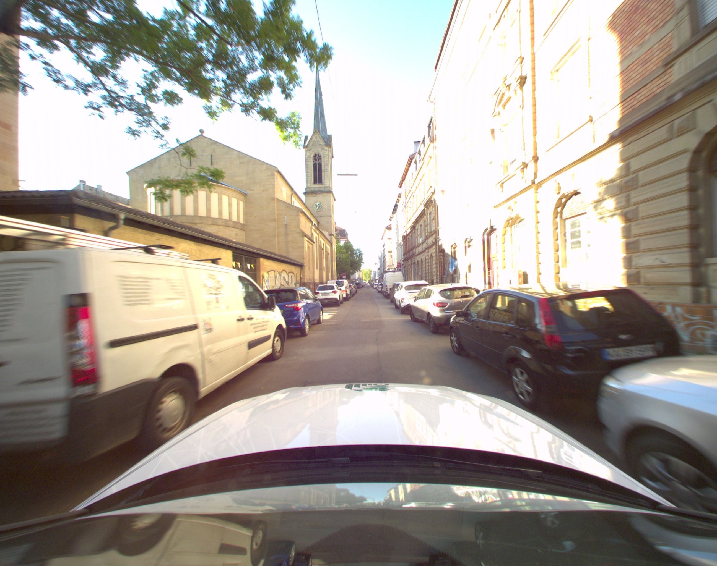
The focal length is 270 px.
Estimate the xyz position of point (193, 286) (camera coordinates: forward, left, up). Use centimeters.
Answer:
(325, 206, -6)

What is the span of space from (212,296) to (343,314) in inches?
385

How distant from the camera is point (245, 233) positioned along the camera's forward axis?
26.4 meters

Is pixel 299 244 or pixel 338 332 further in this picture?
pixel 299 244

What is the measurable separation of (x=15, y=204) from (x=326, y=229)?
44449 millimetres

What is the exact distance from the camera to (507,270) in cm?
1035

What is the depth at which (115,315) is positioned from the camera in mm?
2203

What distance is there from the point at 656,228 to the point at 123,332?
850 centimetres

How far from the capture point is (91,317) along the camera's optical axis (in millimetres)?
2035

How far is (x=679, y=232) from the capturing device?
4.96m

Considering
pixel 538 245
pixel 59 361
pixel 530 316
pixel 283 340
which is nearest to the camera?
pixel 59 361

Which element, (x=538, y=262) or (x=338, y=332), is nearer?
(x=338, y=332)

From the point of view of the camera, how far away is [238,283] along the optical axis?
4.33 m

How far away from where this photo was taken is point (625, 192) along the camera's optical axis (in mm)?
5993

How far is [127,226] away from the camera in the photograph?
24.3ft

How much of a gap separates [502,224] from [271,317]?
997cm

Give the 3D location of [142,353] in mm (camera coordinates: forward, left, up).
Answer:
(2355, 1943, -629)

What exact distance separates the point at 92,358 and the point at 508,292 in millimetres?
4468

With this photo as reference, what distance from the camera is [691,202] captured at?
15.9 ft

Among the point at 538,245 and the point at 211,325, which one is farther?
the point at 538,245

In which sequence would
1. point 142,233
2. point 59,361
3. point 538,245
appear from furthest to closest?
point 538,245 > point 142,233 > point 59,361

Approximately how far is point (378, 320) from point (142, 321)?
8929 mm

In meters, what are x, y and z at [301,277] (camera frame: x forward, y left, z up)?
(26.58, 6.12, 0.38)
